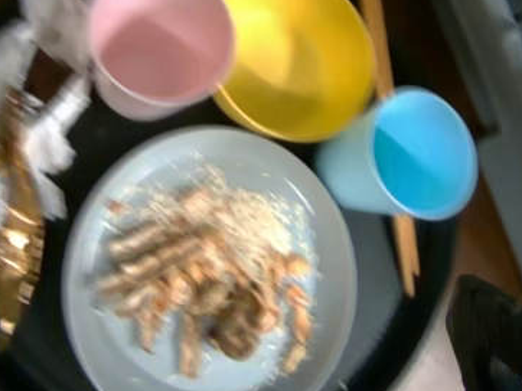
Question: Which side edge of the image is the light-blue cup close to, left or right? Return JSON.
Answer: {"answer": "right"}

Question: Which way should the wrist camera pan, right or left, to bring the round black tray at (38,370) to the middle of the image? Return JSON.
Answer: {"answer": "left"}

